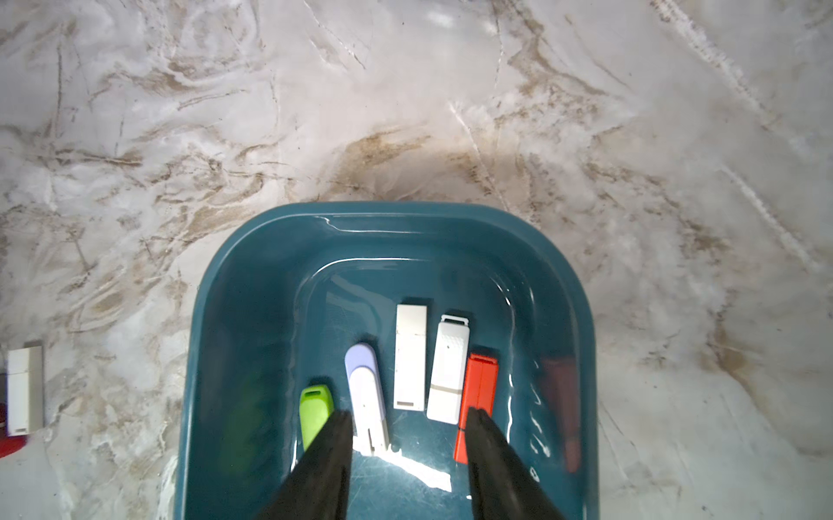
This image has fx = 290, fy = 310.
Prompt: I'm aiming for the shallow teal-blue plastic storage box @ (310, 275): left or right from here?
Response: It's left for the shallow teal-blue plastic storage box @ (310, 275).

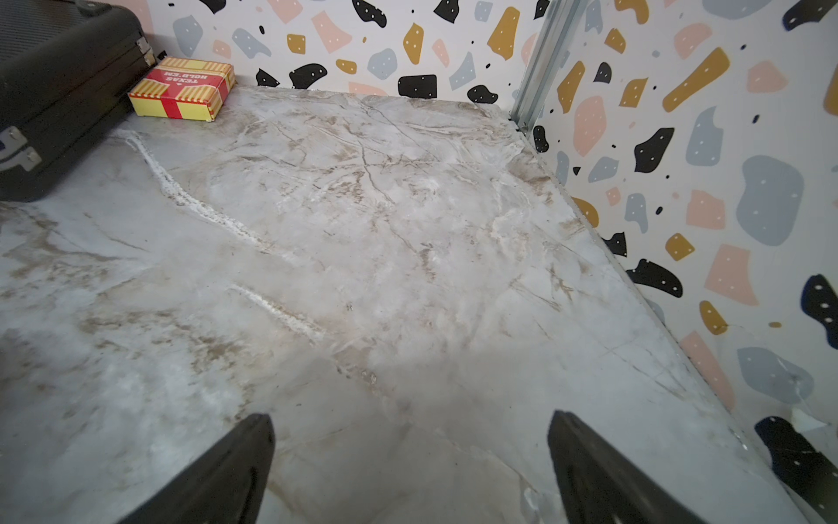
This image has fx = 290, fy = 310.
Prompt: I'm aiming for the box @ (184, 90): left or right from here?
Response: It's left for the box @ (184, 90).

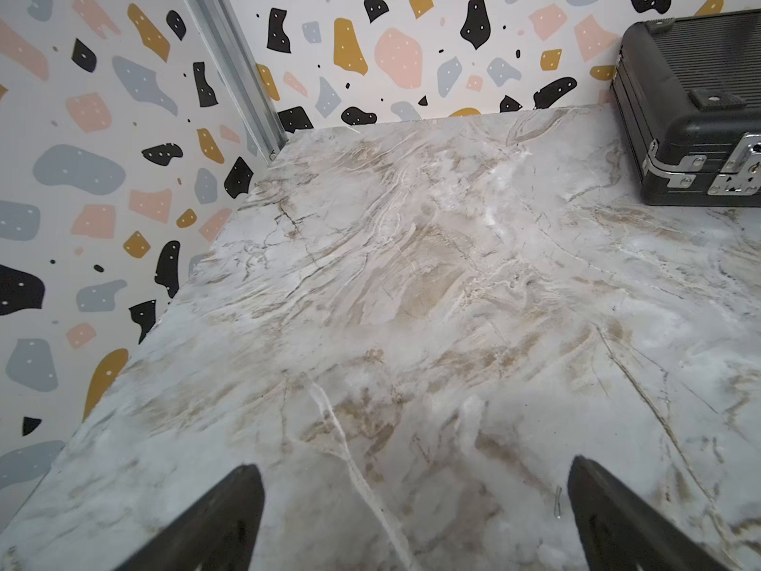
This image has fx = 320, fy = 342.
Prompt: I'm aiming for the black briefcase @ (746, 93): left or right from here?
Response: It's right for the black briefcase @ (746, 93).

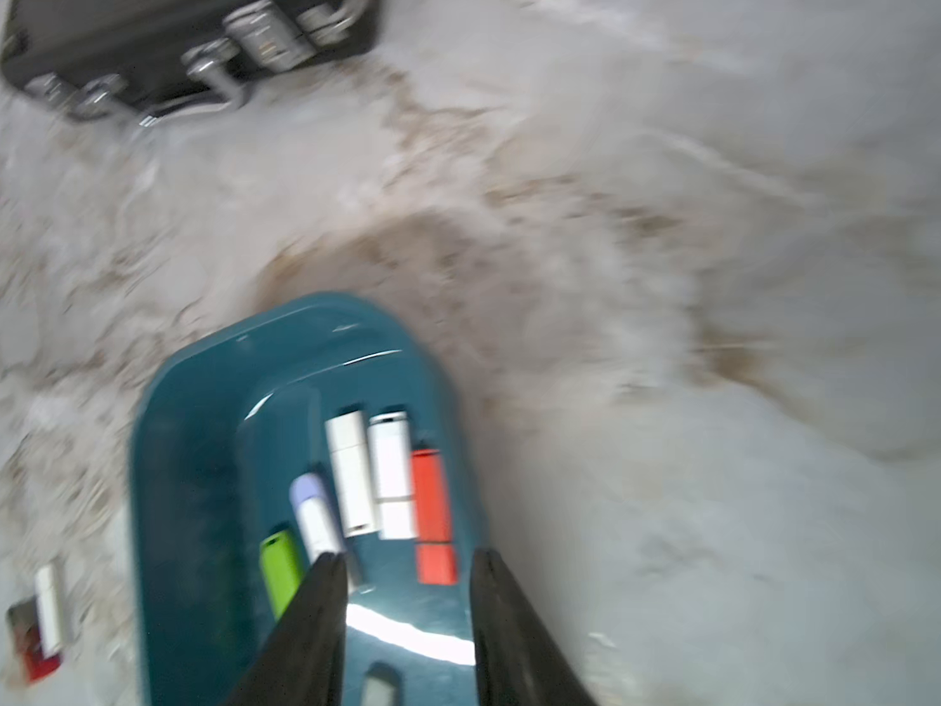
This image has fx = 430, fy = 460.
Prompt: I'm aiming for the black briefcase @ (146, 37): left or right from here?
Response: It's left for the black briefcase @ (146, 37).

